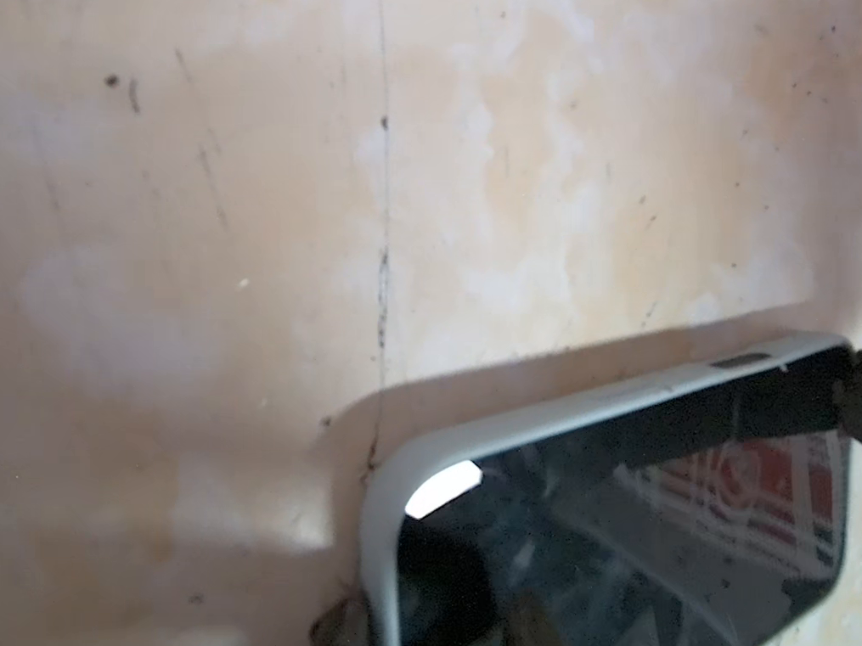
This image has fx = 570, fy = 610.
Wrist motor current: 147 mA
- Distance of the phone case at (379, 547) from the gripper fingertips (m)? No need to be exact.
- 0.02 m
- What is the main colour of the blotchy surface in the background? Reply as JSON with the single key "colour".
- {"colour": "beige"}
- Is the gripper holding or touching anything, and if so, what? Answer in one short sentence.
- The dark tips at the edges appear to be touching a white-rimmed object with a glossy dark face.
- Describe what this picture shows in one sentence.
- A rounded, white-rimmed object with a dark, reflective face, like a phone in a case, sits against a scuffed, mottled surface, with dark gripper tips just visible at its sides.
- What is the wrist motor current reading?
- 147 mA
